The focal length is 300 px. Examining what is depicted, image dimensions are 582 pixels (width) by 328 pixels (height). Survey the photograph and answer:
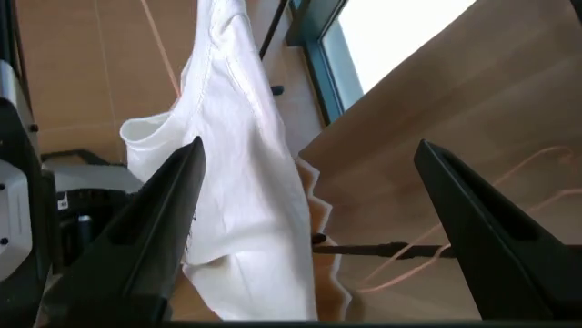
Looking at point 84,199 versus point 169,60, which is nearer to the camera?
point 84,199

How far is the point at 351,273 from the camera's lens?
1250 mm

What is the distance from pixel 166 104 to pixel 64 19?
1.778 feet

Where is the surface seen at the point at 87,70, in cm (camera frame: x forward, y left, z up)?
(117.7, 81.6, 37.9)

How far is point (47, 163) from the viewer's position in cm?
90.2

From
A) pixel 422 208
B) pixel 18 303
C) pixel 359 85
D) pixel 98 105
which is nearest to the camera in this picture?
pixel 18 303

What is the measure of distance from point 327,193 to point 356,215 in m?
0.195

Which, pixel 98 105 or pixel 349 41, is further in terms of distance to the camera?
pixel 349 41

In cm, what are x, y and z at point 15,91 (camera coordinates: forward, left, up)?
(35.2, 33.3, 8.8)

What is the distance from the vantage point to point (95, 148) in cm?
111.9

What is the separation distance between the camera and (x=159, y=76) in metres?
1.258

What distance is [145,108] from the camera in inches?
47.54

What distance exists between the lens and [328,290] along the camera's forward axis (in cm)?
127.5

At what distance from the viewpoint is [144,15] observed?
1.300m

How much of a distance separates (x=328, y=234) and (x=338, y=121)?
1.786 feet

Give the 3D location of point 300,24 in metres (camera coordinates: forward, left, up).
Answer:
(1.520, -0.066, 0.727)

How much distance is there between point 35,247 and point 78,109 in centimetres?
99.8

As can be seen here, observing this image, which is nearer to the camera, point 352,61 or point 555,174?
point 555,174

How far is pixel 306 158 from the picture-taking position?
1.437m

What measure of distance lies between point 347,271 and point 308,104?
821 mm

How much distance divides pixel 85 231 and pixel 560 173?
3.849 feet

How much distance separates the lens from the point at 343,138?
1.161 m

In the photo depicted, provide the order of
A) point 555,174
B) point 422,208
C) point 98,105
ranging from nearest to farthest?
1. point 555,174
2. point 422,208
3. point 98,105
